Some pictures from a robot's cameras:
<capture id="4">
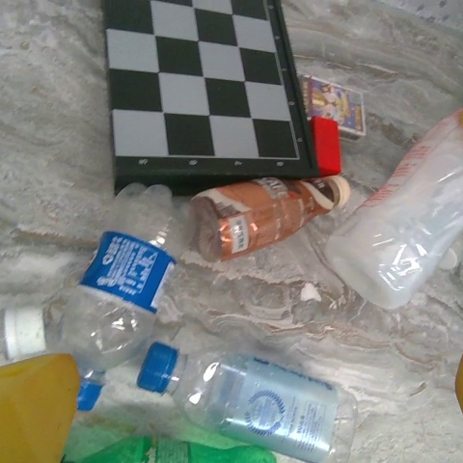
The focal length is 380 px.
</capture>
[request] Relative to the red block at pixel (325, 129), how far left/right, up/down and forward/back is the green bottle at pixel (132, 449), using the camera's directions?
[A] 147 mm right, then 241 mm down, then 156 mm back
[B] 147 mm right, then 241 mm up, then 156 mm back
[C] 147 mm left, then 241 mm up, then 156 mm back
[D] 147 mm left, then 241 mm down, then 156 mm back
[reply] [D]
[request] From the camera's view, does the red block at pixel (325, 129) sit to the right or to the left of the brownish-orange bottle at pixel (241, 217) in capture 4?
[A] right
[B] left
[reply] [A]
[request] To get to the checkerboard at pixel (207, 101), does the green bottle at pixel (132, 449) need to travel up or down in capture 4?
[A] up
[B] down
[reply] [A]
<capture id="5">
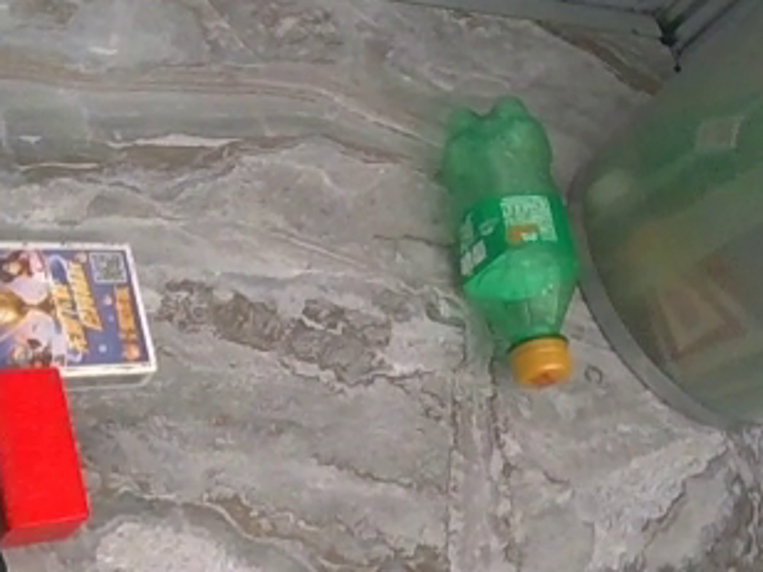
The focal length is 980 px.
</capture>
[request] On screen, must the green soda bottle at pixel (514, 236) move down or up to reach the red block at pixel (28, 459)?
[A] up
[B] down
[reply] [B]
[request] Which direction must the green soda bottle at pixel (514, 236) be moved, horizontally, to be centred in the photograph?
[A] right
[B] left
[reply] [B]
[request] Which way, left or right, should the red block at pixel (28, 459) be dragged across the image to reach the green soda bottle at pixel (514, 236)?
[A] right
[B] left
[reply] [A]
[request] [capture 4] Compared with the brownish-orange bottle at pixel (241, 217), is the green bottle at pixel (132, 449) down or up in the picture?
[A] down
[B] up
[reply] [A]
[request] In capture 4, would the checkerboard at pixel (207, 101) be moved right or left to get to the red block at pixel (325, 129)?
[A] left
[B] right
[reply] [B]
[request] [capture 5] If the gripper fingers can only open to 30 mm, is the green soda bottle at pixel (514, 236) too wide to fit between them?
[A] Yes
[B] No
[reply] [A]
